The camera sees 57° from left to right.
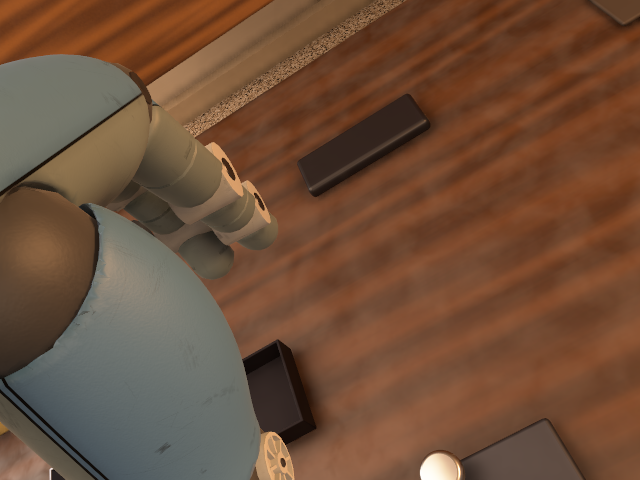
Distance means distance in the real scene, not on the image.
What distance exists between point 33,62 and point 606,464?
0.45 meters

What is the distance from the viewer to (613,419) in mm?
449

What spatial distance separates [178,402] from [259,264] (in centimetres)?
57.0

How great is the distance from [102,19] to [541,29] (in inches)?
26.09

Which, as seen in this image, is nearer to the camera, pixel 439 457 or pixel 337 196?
pixel 439 457

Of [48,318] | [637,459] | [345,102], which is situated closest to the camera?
[48,318]

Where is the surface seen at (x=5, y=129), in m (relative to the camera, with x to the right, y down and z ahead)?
(-0.061, -0.021, 0.115)

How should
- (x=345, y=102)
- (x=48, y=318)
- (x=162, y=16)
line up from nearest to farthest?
(x=48, y=318), (x=345, y=102), (x=162, y=16)

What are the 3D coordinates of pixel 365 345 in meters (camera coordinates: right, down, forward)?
(0.044, 0.102, 0.574)

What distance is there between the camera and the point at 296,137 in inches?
30.53

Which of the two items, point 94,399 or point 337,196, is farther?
point 337,196

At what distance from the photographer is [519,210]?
576 millimetres

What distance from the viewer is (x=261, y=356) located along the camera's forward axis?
59.5 cm

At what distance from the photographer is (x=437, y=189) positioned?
24.88 inches

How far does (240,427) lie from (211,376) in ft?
0.06

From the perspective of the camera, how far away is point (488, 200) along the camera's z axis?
597mm

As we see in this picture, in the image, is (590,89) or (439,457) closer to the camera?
(439,457)

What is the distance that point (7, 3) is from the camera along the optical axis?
884mm

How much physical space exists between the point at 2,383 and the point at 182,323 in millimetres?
34

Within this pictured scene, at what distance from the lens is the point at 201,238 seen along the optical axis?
12.30 inches

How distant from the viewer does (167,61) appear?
102.6cm

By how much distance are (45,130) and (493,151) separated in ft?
1.83

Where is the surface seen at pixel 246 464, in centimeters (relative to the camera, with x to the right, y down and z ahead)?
(-1.7, 5.2, 13.9)
